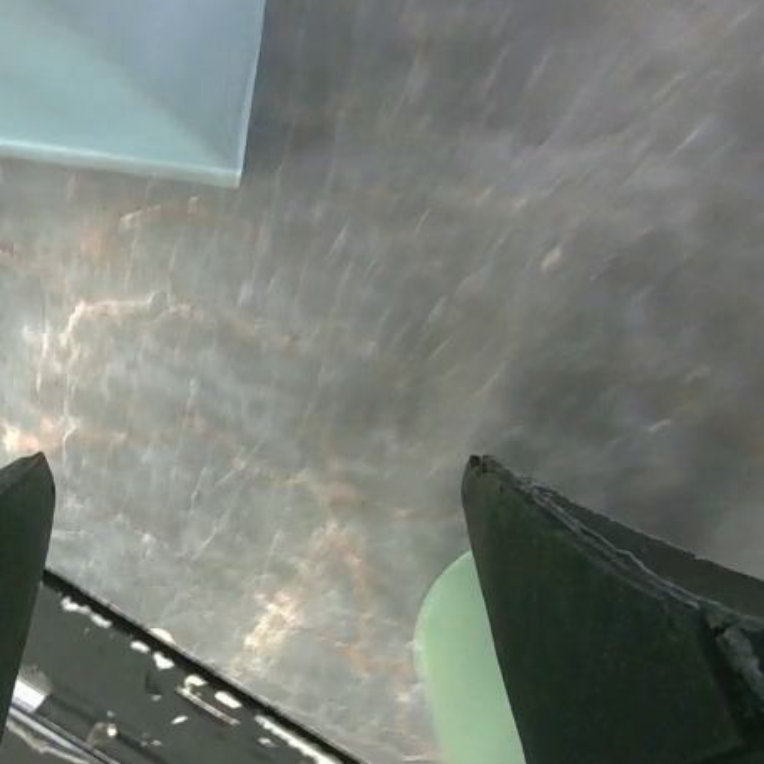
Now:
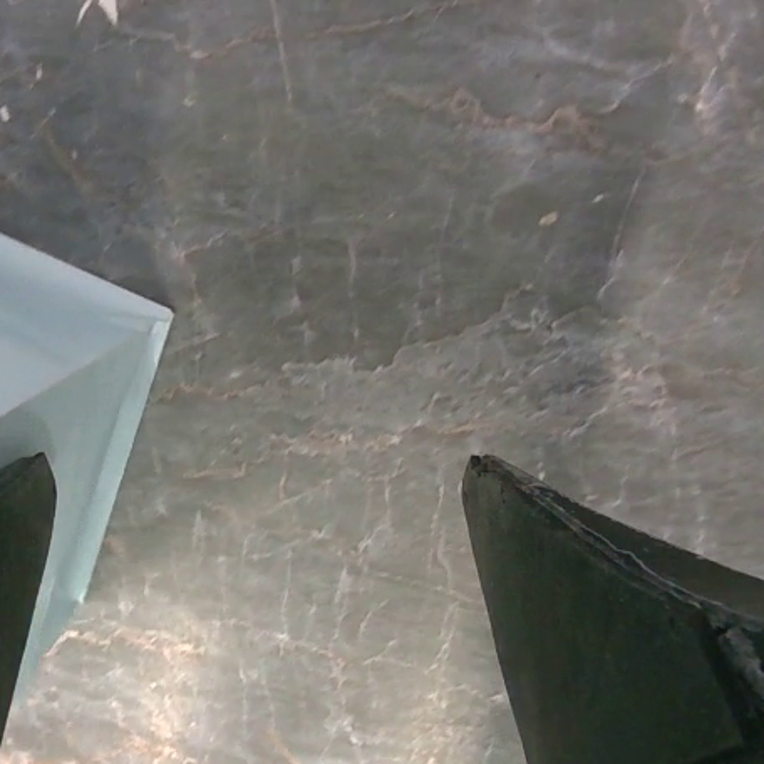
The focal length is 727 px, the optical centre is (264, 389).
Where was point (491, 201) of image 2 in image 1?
[636, 62]
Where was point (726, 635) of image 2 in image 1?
on the gripper
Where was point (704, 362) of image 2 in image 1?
[724, 208]
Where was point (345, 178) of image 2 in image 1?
[552, 14]
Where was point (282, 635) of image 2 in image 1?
[367, 346]
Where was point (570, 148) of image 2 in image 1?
[693, 45]
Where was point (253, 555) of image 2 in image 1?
[373, 273]
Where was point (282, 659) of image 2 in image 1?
[359, 367]
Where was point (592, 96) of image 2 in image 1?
[716, 18]
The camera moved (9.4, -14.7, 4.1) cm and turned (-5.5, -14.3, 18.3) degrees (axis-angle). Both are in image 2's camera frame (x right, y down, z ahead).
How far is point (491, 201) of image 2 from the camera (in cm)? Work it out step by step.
Same point in image 1: (636, 62)
Lens distortion: small
Corrected for the turn = (636, 62) rotated by (5.5, 14.3, -18.3) degrees = (761, -250)
Disparity in y = -250 - 201 = -451 px
Pixels from centre = -250 - 389 = -639 px
Depth = (focal length × move down - pixels from centre × move ahead) / disparity = (727 × (-14.7) - (-639) × 4.1) / (-451) = (-10686.9 - (-2619.9)) / (-451) = -8067 / (-451) = 17.9 cm
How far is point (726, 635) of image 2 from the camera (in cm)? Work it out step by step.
Same point in image 1: it moves with the camera, so can't triangulate
Depth ≈ 6.5 cm
